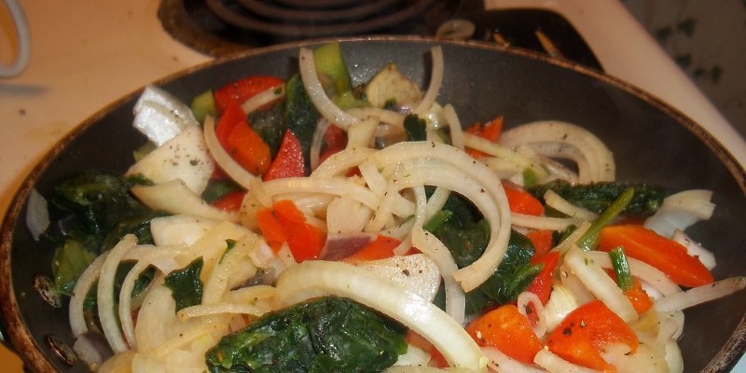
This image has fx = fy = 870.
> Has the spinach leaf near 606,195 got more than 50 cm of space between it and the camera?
no
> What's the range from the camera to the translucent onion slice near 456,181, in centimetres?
about 36.3 cm
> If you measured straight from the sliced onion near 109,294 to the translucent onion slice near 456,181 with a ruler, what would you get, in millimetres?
about 149 mm
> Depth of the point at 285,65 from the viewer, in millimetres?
about 444 mm
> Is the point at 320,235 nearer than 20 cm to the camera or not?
no
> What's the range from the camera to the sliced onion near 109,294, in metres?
about 0.350 m
